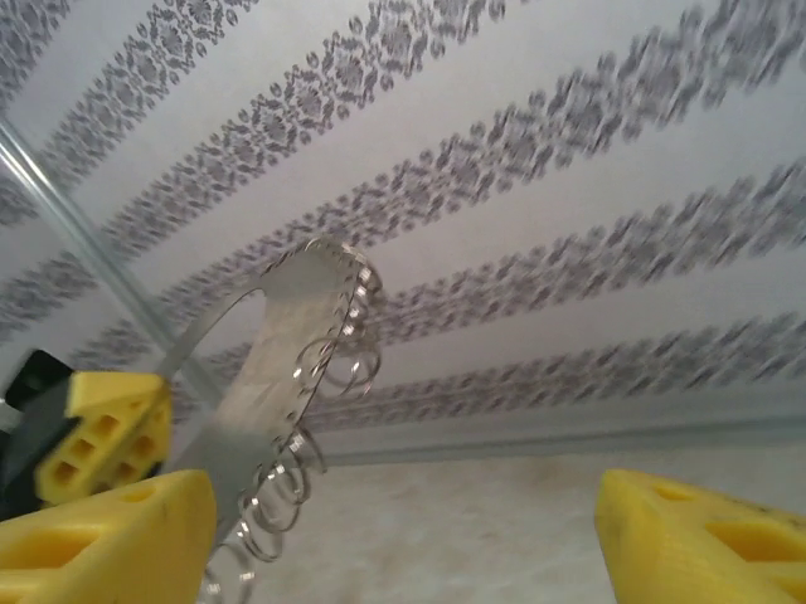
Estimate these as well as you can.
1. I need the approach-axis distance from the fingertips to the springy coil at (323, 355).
3.5in
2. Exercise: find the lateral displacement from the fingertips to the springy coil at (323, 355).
1.2in left
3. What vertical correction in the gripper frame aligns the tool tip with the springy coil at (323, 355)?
0.9in down
